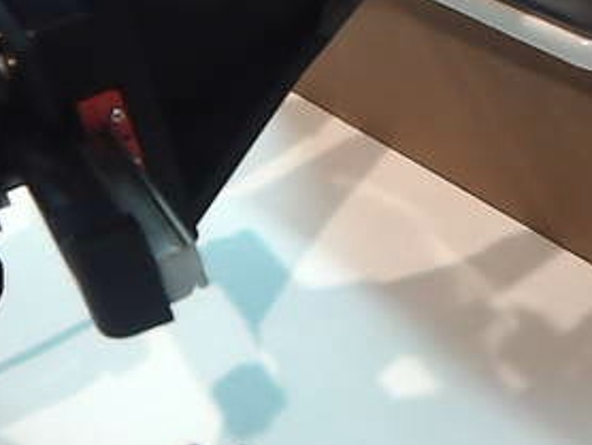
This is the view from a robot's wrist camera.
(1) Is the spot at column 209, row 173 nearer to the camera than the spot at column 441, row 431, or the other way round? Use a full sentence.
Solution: For the spot at column 441, row 431 versus the spot at column 209, row 173, closer to the camera is the spot at column 209, row 173.
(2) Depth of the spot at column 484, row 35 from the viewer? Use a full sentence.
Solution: Looking through the camera, the spot at column 484, row 35 is about 9.3 inches away.
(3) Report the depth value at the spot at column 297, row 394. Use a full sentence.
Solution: Measured from the camera, the spot at column 297, row 394 is 11.2 inches away.
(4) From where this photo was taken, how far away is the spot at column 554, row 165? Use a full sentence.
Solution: The range from the camera to the spot at column 554, row 165 is 10.1 inches.
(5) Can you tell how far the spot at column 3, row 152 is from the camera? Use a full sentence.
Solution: In this image, the depth of the spot at column 3, row 152 is roughly 6.5 inches.
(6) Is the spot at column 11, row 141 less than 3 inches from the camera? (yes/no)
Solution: no
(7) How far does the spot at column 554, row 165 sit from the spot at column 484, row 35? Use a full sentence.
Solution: The spot at column 554, row 165 lies at a distance from the spot at column 484, row 35 of about 1.7 inches.
